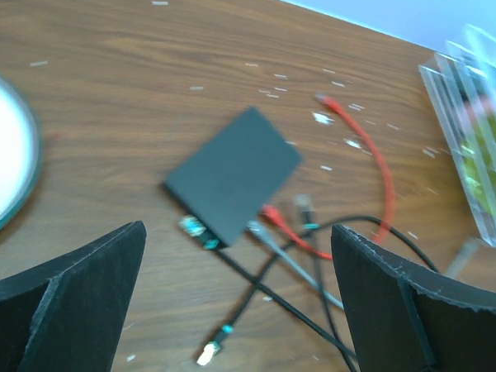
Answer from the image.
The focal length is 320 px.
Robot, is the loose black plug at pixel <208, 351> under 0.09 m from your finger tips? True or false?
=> False
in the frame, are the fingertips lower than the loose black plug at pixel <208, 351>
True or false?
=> False
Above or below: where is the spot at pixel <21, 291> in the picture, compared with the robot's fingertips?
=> Below
